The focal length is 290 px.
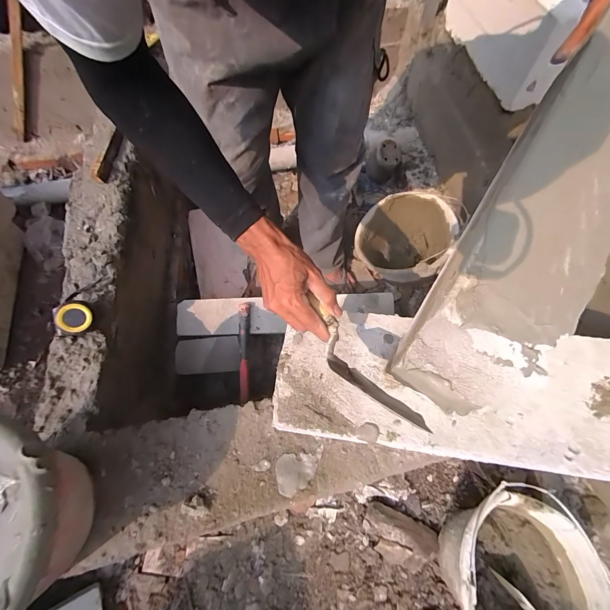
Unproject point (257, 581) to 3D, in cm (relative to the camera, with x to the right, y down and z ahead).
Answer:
(-10.1, 58.9, 62.3)

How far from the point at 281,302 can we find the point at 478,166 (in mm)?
824

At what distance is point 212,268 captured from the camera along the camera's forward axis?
1043mm

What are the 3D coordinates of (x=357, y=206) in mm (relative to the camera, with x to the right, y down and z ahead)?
(202, -377, 1120)

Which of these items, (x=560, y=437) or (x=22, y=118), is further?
(x=22, y=118)

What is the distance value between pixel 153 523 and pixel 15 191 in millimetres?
1310

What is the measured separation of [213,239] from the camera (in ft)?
3.533

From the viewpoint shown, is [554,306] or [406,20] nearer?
[554,306]

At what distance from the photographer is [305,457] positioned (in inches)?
18.73

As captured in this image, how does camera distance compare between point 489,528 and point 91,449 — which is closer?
point 91,449

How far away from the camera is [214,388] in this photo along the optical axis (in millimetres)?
926

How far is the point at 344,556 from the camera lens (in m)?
0.660

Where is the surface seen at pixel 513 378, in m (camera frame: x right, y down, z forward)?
(0.170, 0.060, 0.239)

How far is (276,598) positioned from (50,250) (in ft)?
3.965

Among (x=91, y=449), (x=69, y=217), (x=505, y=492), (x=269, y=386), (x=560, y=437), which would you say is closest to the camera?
(x=560, y=437)

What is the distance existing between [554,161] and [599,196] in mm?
50

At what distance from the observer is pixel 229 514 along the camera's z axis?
1.445ft

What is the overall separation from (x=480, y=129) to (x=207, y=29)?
0.772 metres

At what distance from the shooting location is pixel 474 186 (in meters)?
0.868

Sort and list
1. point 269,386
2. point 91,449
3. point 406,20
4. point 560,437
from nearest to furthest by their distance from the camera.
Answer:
1. point 560,437
2. point 91,449
3. point 269,386
4. point 406,20

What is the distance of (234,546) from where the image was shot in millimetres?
651

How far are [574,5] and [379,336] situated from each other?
2.636ft

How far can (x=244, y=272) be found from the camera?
3.348 ft
